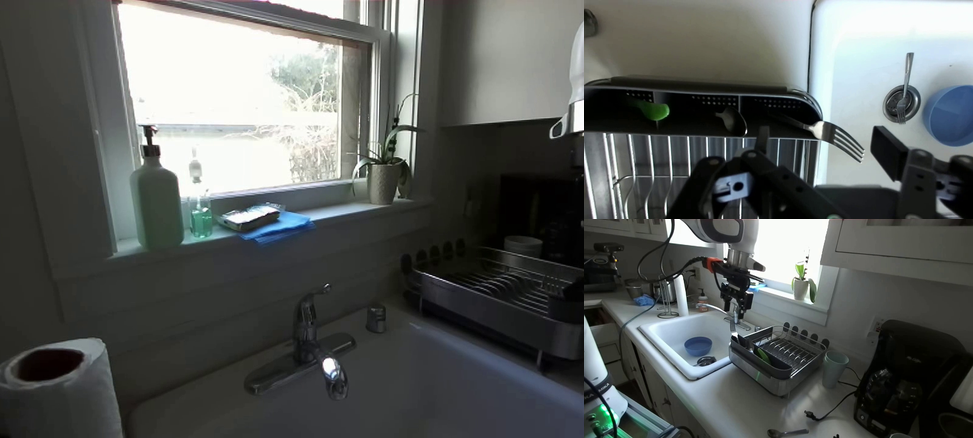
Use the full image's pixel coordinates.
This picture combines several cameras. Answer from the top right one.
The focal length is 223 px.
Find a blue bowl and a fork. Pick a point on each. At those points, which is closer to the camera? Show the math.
Blue bowl: pixel (953, 115), depth ≈ 65.4 cm
Fork: pixel (822, 130), depth ≈ 27.0 cm
Depths: 27.0 < 65.4
Closer to the camera: fork
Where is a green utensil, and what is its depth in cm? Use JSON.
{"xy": [656, 111], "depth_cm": 24.9}
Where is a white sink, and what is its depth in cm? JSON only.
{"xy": [857, 61], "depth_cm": 59.7}
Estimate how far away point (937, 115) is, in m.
0.650
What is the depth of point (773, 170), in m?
0.098
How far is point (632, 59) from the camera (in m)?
0.379
